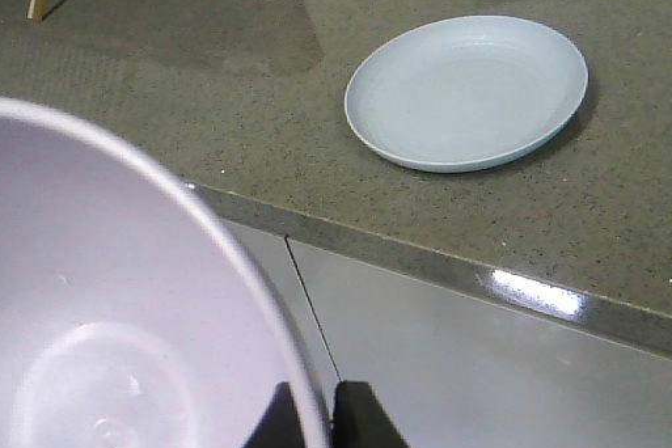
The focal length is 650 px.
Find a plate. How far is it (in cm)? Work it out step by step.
Pixel: (461, 94)
Opposite edges: (349, 123), (584, 64)
Size in pixels = √((584 - 349)² + (123 - 64)²) = 242 px
Real size ≈ 22.4 cm
Distance from the camera = focal length · real size / size in pixels = 650 · 22.4 / 242 = 60.2 cm
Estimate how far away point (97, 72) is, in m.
0.86
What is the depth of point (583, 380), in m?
0.55
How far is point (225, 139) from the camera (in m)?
0.70
